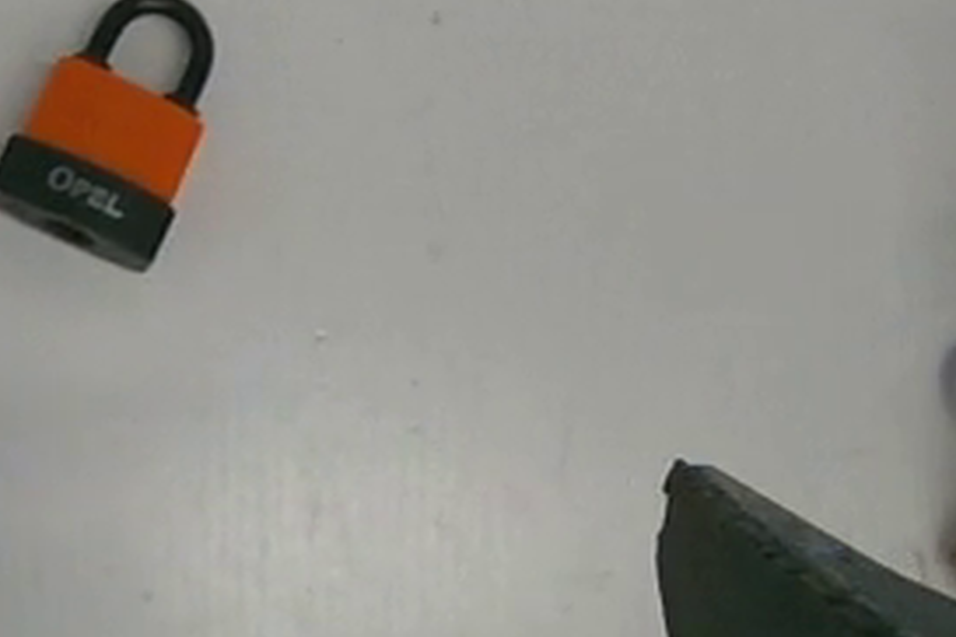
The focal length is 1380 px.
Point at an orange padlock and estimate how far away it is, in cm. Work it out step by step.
Location: (92, 173)
Edge pixels: (46, 81), (194, 154)
Size in the image = sqrt((194 - 46)^2 + (154 - 81)^2) = 165 px
Actual size ≈ 4.1 cm
Distance from the camera = focal length * actual size / size in the image = 1380 * 4.1 / 165 = 34.3 cm
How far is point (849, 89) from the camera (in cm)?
42.3
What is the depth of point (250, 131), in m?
0.377
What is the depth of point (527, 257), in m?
0.393
